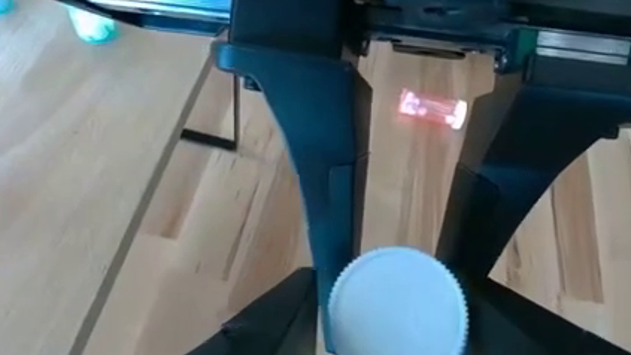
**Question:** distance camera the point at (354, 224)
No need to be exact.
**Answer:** 11 cm

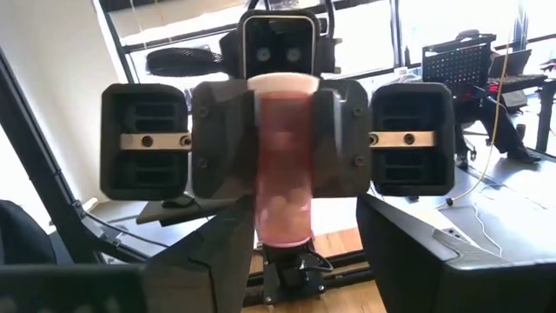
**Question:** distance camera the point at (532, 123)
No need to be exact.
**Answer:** 274 cm

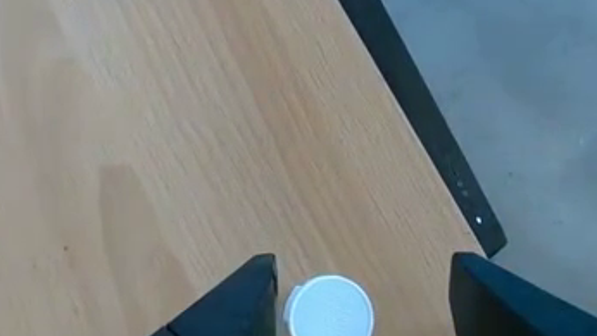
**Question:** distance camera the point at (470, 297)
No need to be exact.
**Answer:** 9 cm

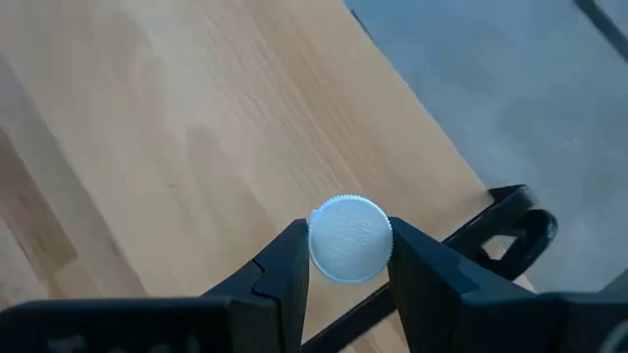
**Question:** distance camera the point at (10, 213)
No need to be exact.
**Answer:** 33 cm

